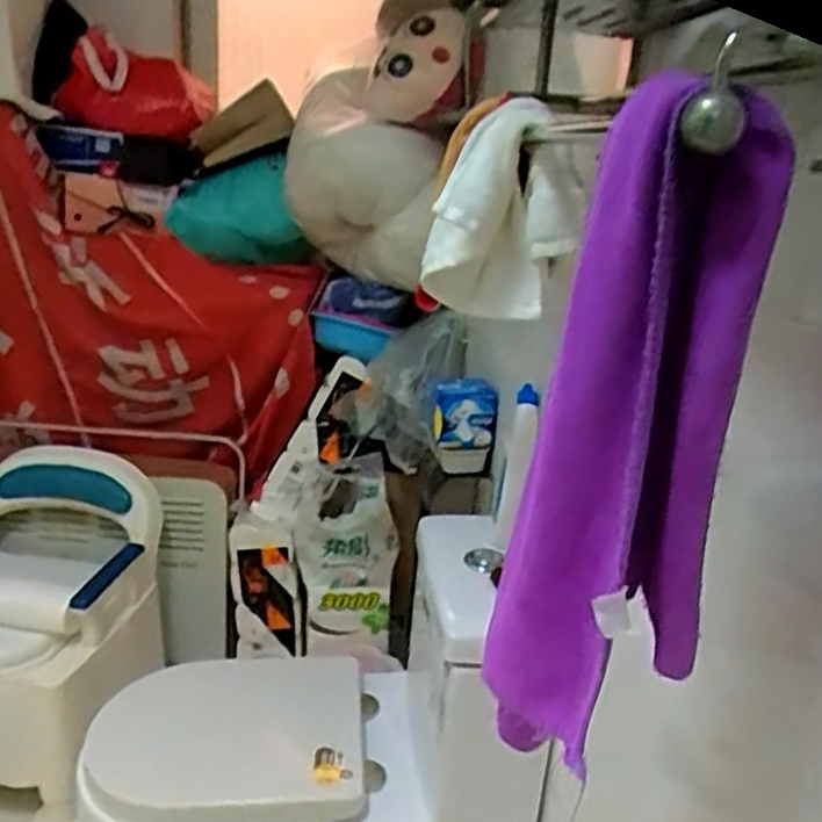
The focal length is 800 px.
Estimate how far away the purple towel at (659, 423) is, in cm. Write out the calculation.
Opposite edges: (743, 88), (578, 775)
Actual size ≈ 40.4 cm
Apparent size = √((743 - 578)² + (775 - 88)²) = 707 px
Distance = focal length × actual size / apparent size = 800 × 40.4 / 707 = 45.7 cm
